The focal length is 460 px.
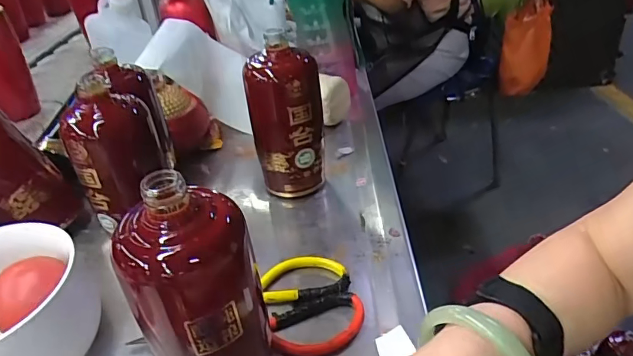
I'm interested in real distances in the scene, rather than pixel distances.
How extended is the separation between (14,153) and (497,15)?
1.54m

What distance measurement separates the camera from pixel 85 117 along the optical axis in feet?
1.34

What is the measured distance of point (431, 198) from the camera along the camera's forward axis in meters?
1.79

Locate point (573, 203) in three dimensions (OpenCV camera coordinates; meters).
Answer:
(1.023, 0.104, 1.864)

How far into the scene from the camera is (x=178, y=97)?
2.090ft

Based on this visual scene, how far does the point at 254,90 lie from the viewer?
19.64 inches

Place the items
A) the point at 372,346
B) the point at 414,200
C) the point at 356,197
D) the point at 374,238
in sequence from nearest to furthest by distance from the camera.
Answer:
the point at 372,346 < the point at 374,238 < the point at 356,197 < the point at 414,200

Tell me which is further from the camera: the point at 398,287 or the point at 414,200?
the point at 414,200

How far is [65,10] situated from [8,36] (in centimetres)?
60.2

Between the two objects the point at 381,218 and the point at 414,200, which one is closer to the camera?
the point at 381,218

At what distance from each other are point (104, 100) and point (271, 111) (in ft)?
0.59

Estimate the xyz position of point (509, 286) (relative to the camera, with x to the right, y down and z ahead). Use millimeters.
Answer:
(123, 69, 296)

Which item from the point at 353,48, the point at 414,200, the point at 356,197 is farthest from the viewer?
the point at 414,200

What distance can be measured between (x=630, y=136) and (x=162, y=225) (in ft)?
7.03

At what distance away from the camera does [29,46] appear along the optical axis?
3.759ft

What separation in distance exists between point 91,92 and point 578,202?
193.4 cm

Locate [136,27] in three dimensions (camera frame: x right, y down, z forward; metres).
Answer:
(-0.260, -0.217, 0.655)

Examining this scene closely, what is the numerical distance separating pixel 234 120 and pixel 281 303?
480 millimetres

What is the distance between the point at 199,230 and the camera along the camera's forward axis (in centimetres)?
26.8

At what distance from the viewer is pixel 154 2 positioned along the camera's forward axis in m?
0.81

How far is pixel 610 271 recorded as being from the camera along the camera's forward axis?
0.32 m

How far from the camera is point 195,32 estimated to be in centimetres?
67.6

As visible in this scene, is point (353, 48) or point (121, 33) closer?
point (121, 33)
